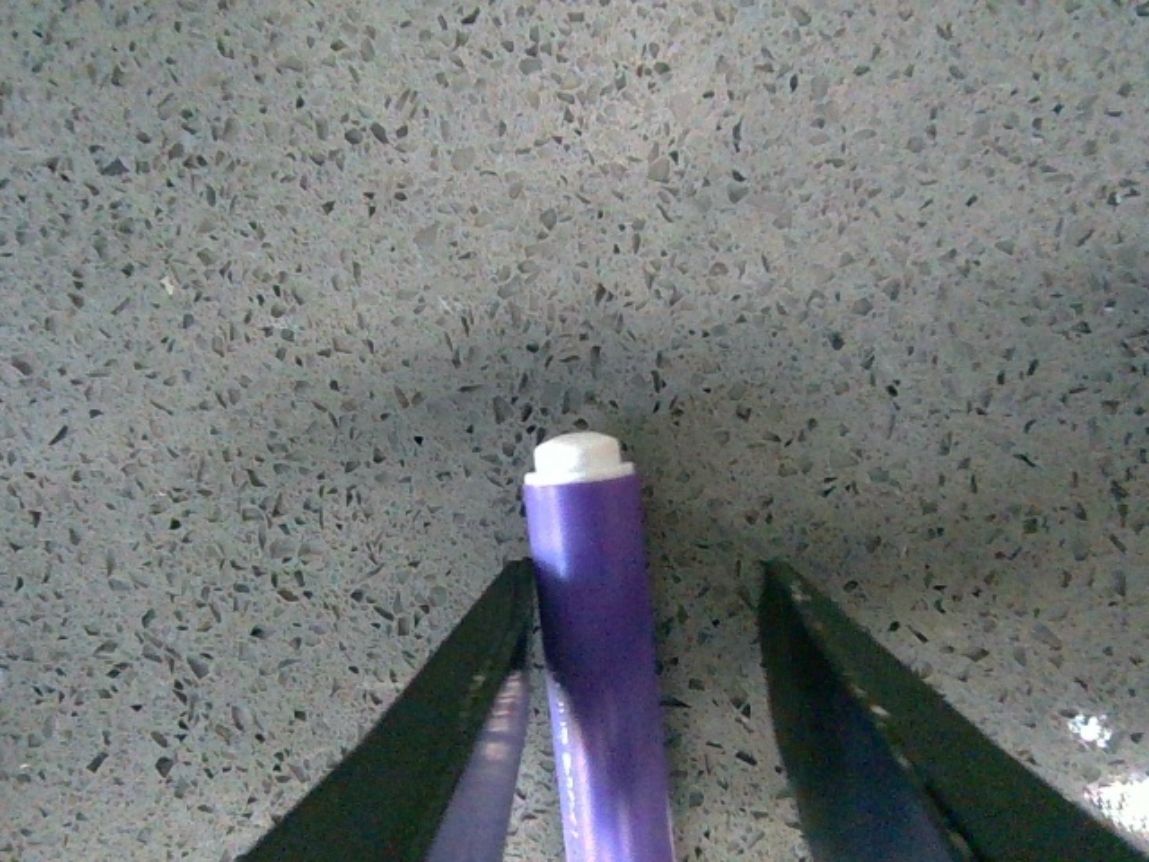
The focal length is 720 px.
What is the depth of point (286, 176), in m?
0.106
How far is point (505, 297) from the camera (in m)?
0.104
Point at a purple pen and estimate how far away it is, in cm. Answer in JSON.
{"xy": [584, 507], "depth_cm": 8.9}
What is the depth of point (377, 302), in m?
0.105
